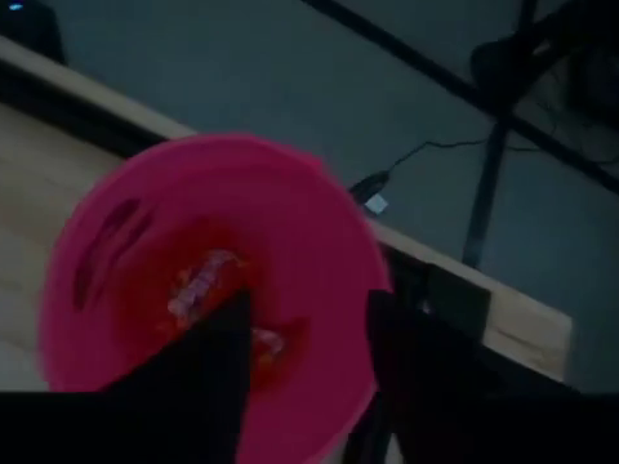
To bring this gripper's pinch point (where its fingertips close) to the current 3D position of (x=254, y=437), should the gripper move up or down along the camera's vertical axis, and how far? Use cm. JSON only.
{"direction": "down", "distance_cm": 7.1}

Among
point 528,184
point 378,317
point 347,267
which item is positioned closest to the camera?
point 378,317

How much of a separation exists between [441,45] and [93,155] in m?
1.631

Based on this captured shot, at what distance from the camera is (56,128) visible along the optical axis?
259mm

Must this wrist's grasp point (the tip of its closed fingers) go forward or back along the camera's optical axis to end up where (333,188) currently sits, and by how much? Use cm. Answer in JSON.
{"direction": "forward", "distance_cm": 9.0}

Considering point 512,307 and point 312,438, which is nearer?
point 312,438

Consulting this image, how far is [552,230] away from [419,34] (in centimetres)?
89.8

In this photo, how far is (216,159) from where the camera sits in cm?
19.6

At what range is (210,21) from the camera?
49.68 inches

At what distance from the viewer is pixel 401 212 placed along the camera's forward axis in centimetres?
140.8

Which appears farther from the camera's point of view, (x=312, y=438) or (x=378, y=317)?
(x=312, y=438)

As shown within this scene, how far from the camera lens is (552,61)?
155.8 cm

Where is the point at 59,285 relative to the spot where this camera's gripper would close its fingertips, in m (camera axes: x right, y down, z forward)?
(-0.094, 0.001, 0.037)

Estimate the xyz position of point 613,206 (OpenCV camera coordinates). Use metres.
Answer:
(1.258, -0.104, 1.845)

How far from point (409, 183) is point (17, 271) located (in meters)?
1.320

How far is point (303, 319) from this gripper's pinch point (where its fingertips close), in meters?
0.124

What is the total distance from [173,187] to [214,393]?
15.9cm

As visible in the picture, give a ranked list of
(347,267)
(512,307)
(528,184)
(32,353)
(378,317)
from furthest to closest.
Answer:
(528,184) > (512,307) > (32,353) > (347,267) > (378,317)

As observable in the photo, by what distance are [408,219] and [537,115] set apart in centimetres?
81.0

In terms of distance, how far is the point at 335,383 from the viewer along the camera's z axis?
19.3cm

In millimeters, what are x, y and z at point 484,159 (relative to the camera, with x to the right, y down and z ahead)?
(638, -268, 1600)

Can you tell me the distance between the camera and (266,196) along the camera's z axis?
0.224 m

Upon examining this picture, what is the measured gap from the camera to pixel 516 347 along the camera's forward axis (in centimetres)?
36.9

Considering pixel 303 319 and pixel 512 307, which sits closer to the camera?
pixel 303 319

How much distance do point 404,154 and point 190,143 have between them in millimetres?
1351

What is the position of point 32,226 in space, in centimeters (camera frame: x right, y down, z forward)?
(-17.1, -0.4, 24.4)

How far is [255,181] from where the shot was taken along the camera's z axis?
21.4cm
